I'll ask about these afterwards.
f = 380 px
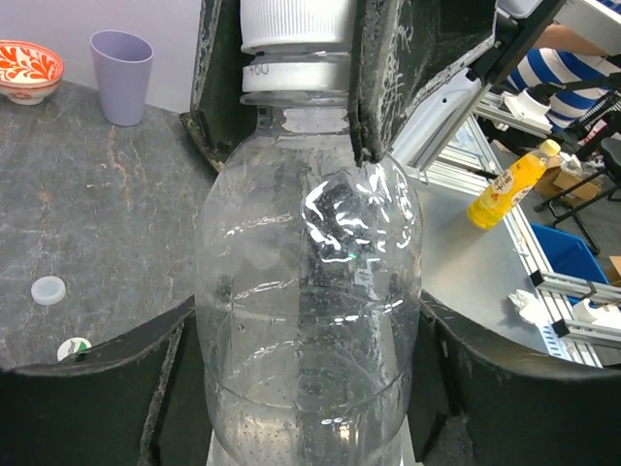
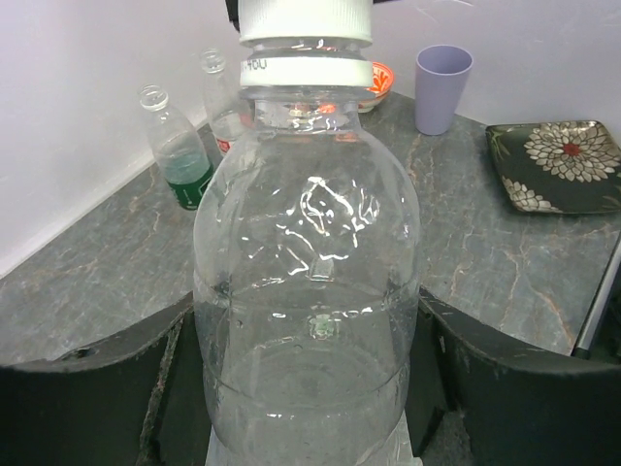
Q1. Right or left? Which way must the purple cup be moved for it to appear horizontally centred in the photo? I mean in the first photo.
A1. right

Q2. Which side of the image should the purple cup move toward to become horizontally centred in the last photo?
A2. left

